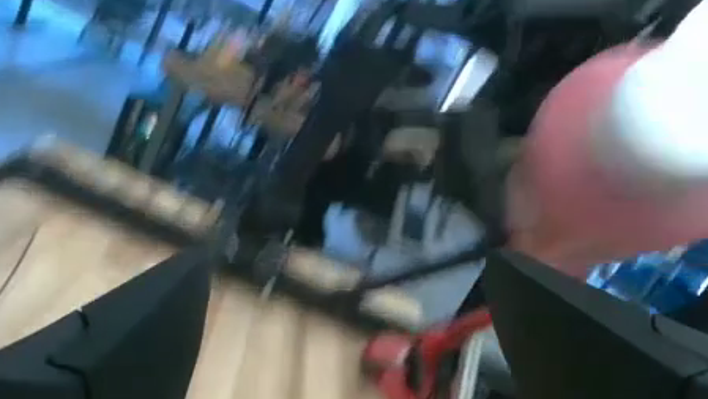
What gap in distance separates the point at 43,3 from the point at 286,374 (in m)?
4.458

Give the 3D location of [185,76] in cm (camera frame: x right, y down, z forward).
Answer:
(-63.5, -46.2, 185.4)

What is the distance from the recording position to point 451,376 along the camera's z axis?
28.45 inches

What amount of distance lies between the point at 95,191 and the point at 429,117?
2.154 feet

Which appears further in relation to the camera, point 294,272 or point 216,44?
point 216,44

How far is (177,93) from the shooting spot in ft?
6.140

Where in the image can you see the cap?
(664,122)

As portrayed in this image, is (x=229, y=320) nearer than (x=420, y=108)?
No

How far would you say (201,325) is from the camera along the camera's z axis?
0.098m

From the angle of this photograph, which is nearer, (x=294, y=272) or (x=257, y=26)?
(x=294, y=272)

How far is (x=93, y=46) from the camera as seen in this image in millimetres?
3998

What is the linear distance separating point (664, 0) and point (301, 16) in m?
4.046

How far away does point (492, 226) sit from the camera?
235 millimetres

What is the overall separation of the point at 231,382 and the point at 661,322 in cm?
57.2

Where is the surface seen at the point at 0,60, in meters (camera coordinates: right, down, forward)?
(-2.322, -0.910, 3.117)

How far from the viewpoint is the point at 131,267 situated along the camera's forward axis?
2.211ft

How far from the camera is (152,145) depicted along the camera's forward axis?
1909mm

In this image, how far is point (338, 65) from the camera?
1.953 ft
